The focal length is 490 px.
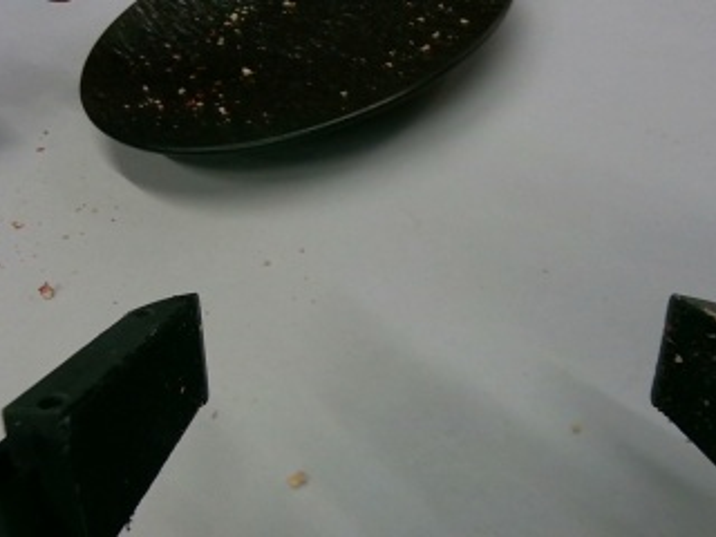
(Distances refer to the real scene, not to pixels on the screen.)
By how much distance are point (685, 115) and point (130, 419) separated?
0.190 meters

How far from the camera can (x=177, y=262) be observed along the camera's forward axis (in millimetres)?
177

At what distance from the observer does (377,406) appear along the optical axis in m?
0.129

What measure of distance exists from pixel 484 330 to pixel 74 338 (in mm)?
134

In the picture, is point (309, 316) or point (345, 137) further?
point (345, 137)

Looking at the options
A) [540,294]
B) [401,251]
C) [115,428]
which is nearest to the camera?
[115,428]

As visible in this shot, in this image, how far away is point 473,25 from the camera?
18.7 cm

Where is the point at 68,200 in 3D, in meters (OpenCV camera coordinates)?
(-0.125, -0.029, 0.216)

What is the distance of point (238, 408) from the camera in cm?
13.8

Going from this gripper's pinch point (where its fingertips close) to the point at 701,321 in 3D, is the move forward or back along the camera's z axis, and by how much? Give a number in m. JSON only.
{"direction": "back", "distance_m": 0.038}

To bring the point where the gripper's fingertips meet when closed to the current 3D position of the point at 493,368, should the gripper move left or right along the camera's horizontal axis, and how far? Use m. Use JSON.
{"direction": "right", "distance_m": 0.021}

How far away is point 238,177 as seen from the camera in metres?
0.198

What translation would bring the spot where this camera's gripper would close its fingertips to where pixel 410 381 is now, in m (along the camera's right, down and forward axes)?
(-0.001, 0.024, 0.019)

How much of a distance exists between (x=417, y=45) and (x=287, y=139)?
7.5 centimetres

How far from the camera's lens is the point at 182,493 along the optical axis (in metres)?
0.127

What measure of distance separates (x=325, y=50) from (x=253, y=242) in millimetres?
105

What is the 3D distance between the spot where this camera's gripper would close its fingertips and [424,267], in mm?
41

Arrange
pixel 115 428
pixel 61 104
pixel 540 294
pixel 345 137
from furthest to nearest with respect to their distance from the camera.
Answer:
pixel 61 104 → pixel 345 137 → pixel 540 294 → pixel 115 428

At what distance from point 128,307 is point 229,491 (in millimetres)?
77

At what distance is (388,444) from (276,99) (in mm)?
146

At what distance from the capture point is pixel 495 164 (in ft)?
0.559

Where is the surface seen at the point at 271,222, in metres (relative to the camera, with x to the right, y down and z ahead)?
(-0.031, -0.017, 0.179)

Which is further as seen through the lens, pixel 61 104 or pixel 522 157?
pixel 61 104

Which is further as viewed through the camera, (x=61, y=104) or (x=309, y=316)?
(x=61, y=104)

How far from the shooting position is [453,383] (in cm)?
12.7

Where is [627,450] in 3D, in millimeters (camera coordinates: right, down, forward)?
(62, 42, 108)

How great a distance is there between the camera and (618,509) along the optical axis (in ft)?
0.335
